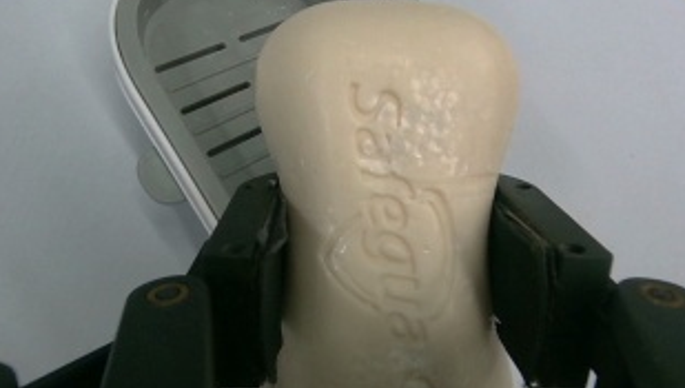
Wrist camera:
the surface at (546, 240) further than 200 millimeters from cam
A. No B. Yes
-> A. No
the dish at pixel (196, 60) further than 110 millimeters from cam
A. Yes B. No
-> A. Yes
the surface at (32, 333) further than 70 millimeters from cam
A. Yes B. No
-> A. Yes
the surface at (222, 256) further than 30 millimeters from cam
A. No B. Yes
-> B. Yes
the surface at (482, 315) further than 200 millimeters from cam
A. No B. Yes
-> A. No
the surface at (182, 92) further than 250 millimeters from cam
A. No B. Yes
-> A. No
